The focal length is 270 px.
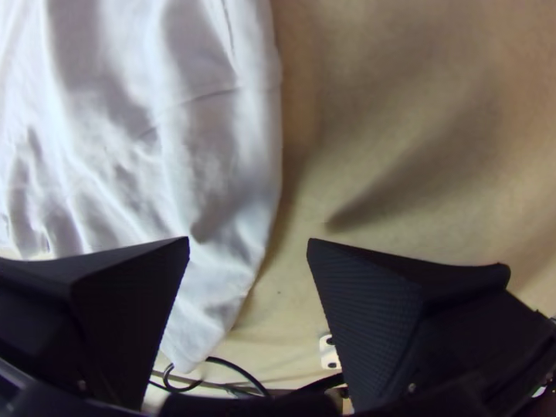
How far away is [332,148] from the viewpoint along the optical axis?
103 millimetres

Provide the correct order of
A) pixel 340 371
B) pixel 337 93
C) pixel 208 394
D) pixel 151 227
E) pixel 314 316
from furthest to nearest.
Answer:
1. pixel 208 394
2. pixel 340 371
3. pixel 314 316
4. pixel 151 227
5. pixel 337 93

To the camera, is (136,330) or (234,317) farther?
(234,317)

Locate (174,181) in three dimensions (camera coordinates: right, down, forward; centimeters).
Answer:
(-4.7, -1.2, 11.3)

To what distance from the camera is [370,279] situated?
0.07 meters

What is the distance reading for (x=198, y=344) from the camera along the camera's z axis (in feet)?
0.58

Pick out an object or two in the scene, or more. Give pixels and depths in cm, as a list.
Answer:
- t-shirt (112, 131): 10.8 cm

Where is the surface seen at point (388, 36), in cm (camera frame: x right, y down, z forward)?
(4.4, -6.2, 7.8)

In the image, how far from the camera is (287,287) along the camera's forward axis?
14.3 centimetres

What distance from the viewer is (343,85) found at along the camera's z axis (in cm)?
9.0

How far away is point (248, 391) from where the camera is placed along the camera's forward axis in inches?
8.97

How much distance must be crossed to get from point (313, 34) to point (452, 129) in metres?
0.07

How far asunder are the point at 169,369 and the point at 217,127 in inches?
10.33

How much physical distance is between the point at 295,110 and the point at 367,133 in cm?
3.0

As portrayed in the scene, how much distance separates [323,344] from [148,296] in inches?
5.26

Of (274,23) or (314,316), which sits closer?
(274,23)

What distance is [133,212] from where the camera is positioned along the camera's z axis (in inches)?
5.14

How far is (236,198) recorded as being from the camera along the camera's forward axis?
0.12m
